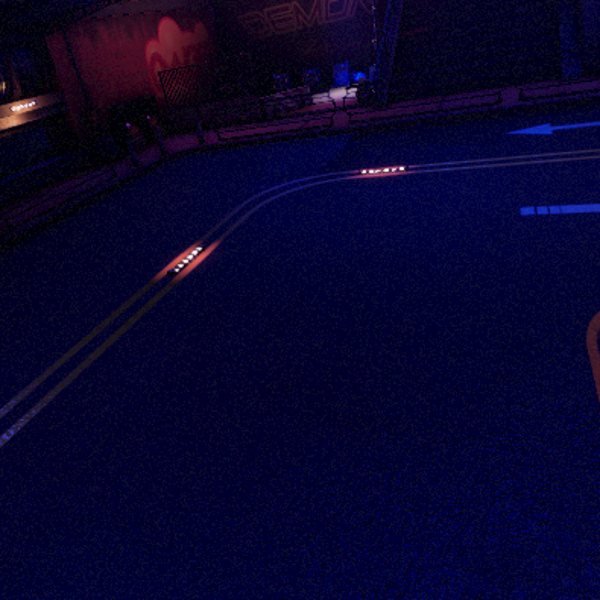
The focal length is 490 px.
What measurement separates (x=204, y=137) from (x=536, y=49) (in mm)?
13335

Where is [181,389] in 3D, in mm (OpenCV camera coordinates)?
(-1482, 1097, 5933)

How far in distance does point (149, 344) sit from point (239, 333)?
53.5 inches

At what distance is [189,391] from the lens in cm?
588

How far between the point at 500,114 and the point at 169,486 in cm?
1489

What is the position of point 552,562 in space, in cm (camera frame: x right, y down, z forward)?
(173, 182, 360)

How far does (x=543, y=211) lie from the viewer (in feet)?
28.3

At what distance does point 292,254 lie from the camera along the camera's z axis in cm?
887

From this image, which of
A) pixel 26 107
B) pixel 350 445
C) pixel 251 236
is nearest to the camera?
pixel 350 445

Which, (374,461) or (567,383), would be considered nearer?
(374,461)

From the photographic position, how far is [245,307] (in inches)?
293

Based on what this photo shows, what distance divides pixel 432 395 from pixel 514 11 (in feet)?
66.9

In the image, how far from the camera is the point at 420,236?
8612 mm

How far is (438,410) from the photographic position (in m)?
4.99

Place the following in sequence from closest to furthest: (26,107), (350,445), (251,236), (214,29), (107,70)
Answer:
(350,445) → (251,236) → (26,107) → (107,70) → (214,29)

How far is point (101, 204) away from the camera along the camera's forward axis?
48.1 feet

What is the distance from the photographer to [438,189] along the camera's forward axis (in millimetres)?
10503

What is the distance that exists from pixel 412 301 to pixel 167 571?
4.46 m

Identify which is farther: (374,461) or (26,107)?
(26,107)

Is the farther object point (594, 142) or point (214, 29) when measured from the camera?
point (214, 29)

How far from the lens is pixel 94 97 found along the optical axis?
19.8 metres

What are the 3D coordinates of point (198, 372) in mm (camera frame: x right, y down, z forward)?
(-1328, 926, 6179)

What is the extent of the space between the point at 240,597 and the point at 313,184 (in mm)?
10197
